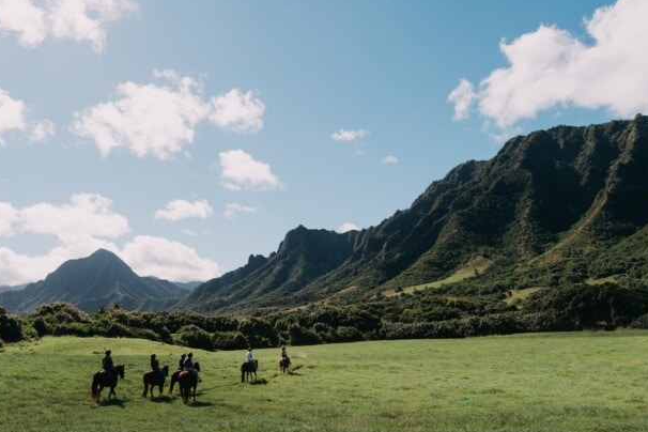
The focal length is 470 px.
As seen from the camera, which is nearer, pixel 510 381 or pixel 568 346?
pixel 510 381

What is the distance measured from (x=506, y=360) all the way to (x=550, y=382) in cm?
1761

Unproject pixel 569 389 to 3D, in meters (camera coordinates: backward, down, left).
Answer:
(-34.13, 12.27, -17.20)

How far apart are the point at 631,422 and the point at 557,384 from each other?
46.9 ft

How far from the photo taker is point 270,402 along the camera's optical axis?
2918cm

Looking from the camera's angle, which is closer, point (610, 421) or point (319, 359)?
point (610, 421)

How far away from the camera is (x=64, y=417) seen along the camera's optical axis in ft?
74.6

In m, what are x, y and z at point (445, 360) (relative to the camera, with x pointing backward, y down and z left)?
(-57.37, 17.44, -14.45)

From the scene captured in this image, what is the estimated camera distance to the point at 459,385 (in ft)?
120

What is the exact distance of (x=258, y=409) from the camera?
26944mm

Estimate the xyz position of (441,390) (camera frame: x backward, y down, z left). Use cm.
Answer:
(-3382, 1240, -821)

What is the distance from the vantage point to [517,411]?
2616 centimetres

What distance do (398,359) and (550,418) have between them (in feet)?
119

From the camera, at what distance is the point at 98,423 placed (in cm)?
2138

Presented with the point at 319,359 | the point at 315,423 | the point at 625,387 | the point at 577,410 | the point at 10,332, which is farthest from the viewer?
the point at 10,332

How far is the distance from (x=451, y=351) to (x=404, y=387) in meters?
38.0

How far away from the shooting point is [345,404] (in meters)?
28.3

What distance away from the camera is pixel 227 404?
29.1m

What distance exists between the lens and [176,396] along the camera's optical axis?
32.1 metres

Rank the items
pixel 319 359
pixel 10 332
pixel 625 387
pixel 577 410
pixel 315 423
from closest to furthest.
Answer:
pixel 315 423, pixel 577 410, pixel 625 387, pixel 319 359, pixel 10 332

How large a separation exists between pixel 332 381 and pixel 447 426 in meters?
18.3

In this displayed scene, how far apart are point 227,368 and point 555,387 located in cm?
2864

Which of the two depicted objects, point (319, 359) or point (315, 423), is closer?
point (315, 423)
